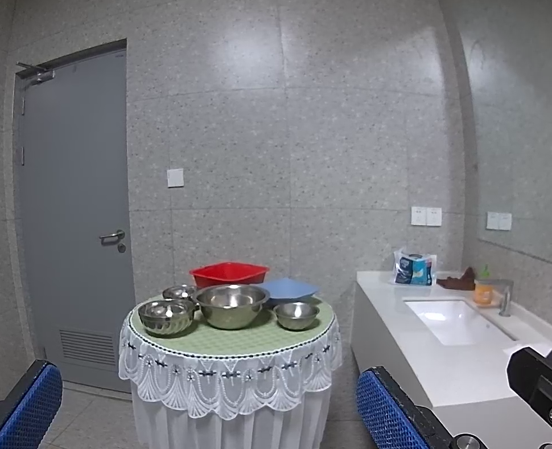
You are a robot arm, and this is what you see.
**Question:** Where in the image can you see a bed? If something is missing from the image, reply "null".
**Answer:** null

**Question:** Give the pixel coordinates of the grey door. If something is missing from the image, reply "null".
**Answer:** (75, 221)

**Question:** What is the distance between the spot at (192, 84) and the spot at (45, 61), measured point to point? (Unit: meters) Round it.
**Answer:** The distance is about 1.0 m.

